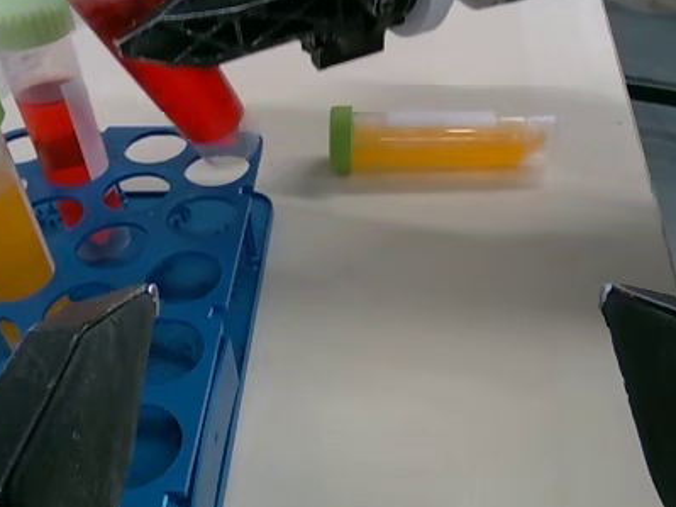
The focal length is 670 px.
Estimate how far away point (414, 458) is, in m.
0.232
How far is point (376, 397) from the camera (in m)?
0.252
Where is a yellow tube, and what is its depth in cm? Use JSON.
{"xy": [436, 143], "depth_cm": 34.4}
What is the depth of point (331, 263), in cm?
30.8
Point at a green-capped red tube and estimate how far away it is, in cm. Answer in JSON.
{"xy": [39, 89], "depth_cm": 25.6}
